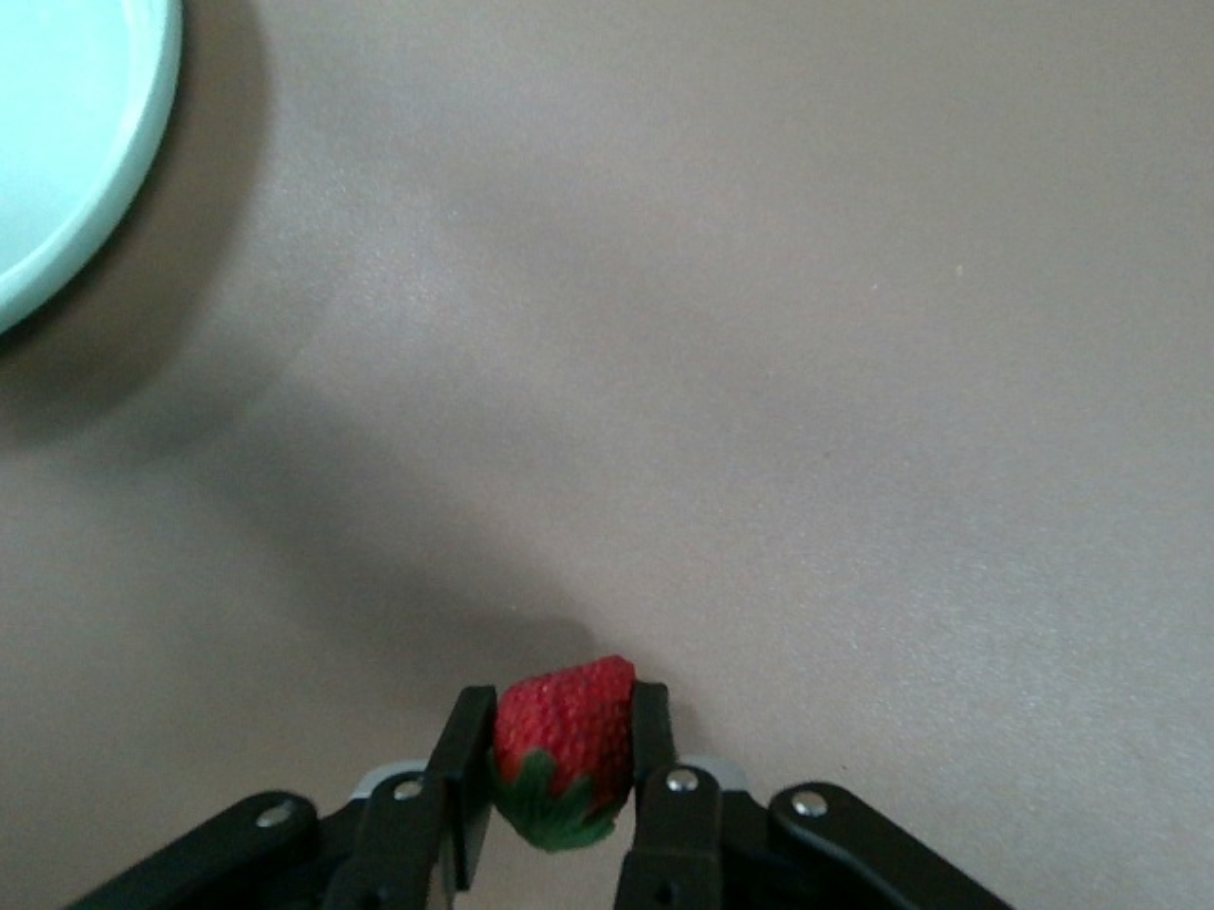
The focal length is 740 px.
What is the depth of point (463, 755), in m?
0.13
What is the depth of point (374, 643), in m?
0.18
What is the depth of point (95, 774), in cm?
18.5
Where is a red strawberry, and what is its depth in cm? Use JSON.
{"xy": [562, 728], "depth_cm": 13.8}
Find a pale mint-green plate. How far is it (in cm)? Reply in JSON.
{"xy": [86, 65], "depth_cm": 19.7}
